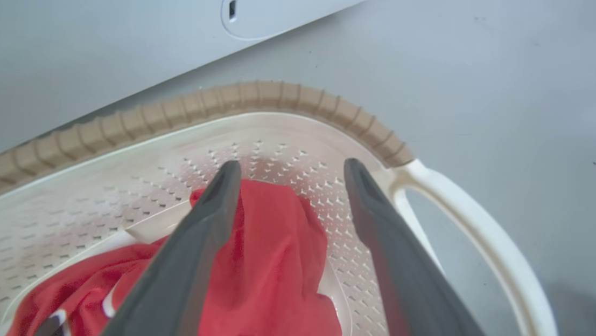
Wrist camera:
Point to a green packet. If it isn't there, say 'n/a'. n/a
Point to the basket. If it isn't there, say 'n/a'. x=257, y=96
